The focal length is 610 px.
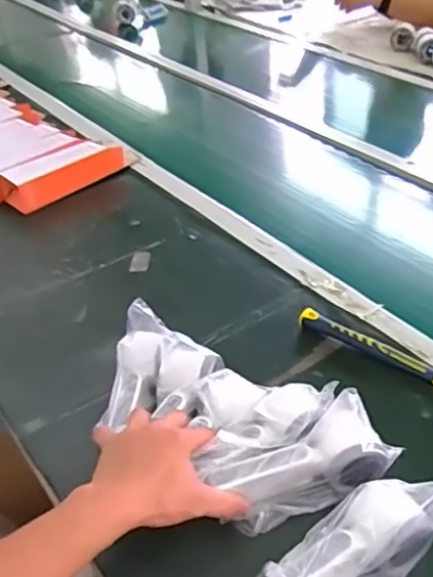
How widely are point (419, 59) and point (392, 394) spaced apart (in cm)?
113.3

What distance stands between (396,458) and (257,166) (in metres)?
1.817

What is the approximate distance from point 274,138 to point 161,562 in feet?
6.259

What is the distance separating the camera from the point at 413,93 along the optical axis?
6.668ft

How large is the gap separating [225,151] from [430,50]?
93.7 centimetres

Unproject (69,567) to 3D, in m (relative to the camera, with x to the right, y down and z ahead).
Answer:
(-0.108, 0.204, 0.441)

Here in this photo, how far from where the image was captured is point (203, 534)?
1.772ft

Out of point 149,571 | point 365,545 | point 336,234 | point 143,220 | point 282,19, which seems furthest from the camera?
point 282,19

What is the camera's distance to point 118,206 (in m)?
1.054

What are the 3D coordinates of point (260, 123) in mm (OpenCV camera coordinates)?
(160, -590, 2238)

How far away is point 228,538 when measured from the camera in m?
0.533

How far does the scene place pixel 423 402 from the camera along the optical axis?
2.066 ft

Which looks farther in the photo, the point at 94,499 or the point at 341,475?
the point at 341,475

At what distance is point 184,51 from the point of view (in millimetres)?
2392

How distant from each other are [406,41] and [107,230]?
1.010 m

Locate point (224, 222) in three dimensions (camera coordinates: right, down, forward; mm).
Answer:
(14, -104, 990)

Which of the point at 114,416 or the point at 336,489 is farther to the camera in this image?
the point at 114,416

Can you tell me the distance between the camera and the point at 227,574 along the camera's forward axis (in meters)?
0.513

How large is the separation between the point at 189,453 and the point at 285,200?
107.2cm

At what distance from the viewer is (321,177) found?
224.0 cm

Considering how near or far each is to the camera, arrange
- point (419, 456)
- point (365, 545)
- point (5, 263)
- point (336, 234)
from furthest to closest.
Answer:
point (336, 234) → point (5, 263) → point (419, 456) → point (365, 545)

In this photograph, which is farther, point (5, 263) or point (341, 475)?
point (5, 263)

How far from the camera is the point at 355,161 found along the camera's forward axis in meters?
2.152
